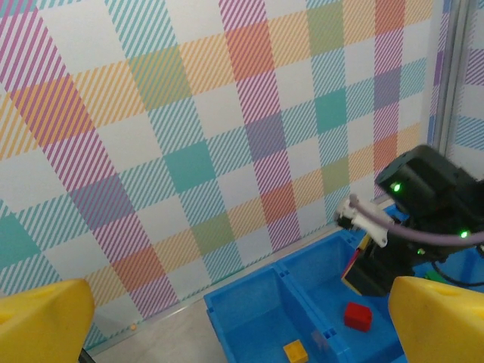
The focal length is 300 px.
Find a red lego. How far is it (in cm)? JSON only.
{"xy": [358, 315], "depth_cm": 53.0}
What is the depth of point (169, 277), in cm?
67.1
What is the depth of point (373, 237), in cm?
39.8
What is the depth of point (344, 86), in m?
0.675
